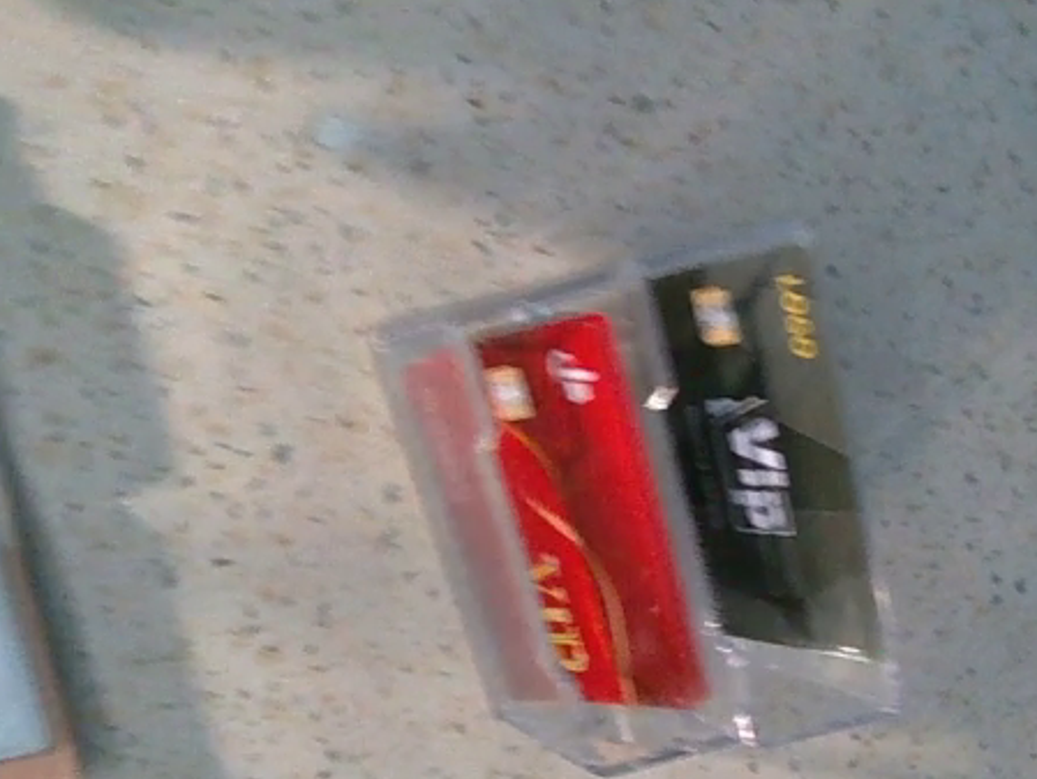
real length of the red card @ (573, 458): 8.5 centimeters
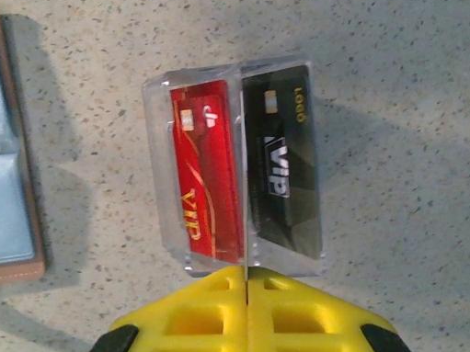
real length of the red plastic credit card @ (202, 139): 9.1 centimeters
